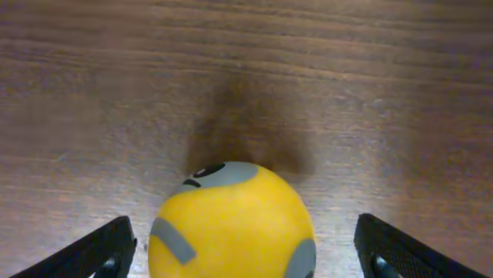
alignment offset from the gripper's centerline to the yellow ball at (230, 224) = 0 cm left / 2 cm up.
the yellow ball at (230, 224) range from camera = 7 cm.
